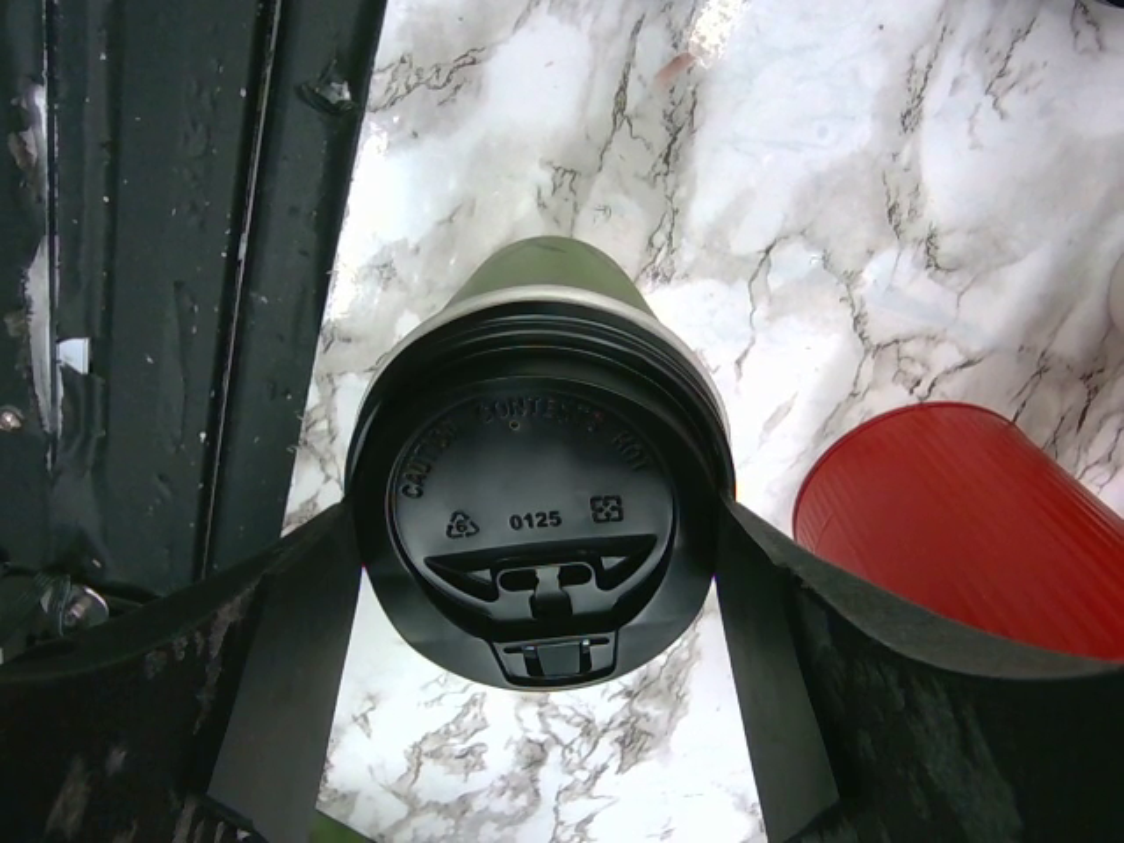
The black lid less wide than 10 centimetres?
yep
